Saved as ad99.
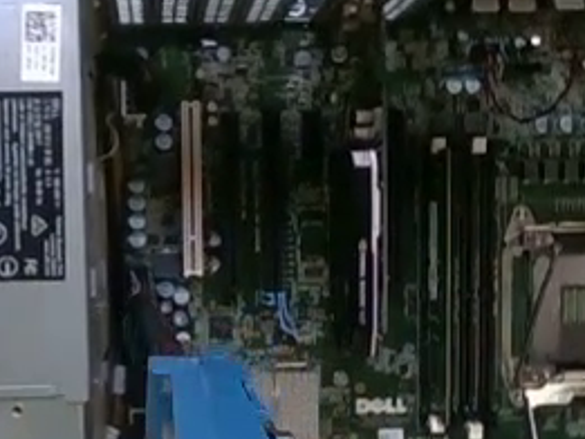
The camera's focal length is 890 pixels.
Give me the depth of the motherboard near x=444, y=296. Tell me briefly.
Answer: 47.2 cm from the camera.
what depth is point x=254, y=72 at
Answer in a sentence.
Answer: Point x=254, y=72 sits about 46.4 cm away.
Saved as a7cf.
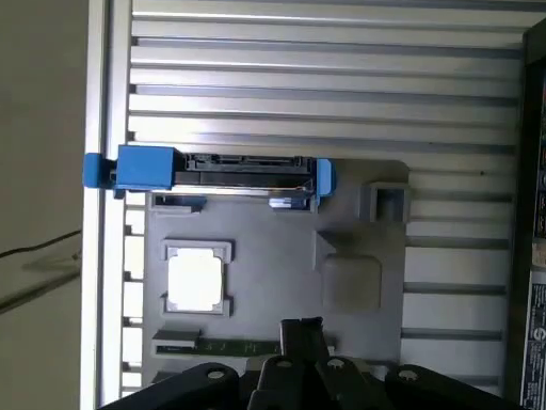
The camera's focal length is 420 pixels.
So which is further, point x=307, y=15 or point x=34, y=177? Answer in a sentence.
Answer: Point x=34, y=177 is further.
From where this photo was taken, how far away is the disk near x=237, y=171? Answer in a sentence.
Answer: I'd estimate 20.2 cm.
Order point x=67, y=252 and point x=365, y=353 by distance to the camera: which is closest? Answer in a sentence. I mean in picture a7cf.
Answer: Pretty sure it's point x=365, y=353.
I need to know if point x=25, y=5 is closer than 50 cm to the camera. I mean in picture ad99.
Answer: Yes.
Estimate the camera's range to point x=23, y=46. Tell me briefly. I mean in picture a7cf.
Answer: 114.8 cm.
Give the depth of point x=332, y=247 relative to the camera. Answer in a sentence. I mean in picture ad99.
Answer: Point x=332, y=247 sits about 46.4 cm away.
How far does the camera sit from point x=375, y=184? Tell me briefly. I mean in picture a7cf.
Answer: Close to 30.9 cm.
